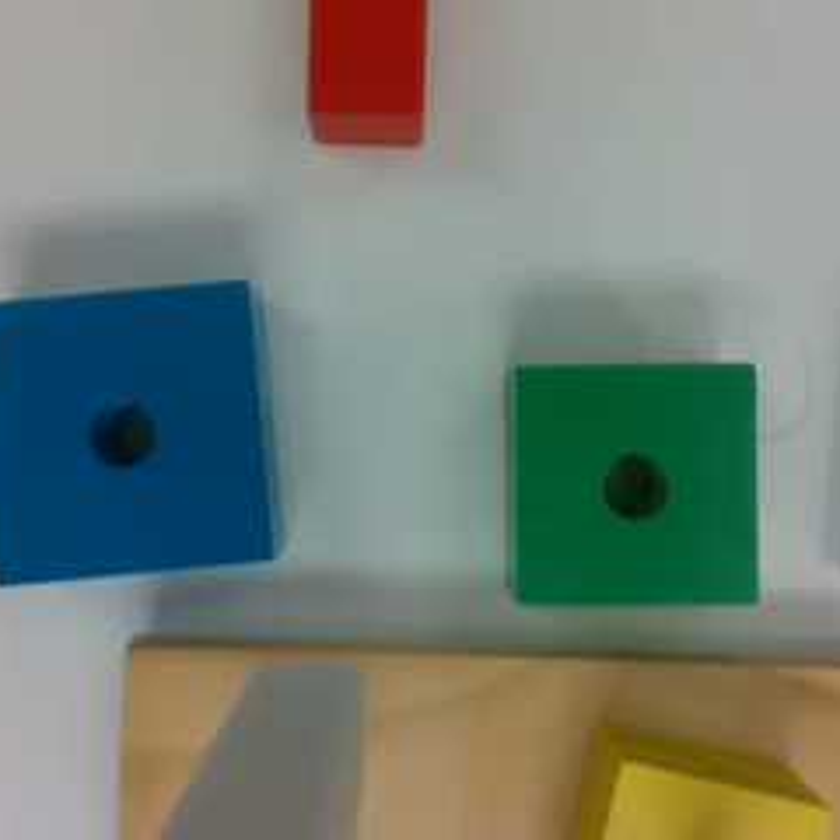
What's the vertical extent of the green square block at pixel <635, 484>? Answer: 3.0 cm
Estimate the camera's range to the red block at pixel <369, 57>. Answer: 26.6 cm
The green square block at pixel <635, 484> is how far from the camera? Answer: 29.2 cm
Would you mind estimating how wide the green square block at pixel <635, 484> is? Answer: 6.0 cm
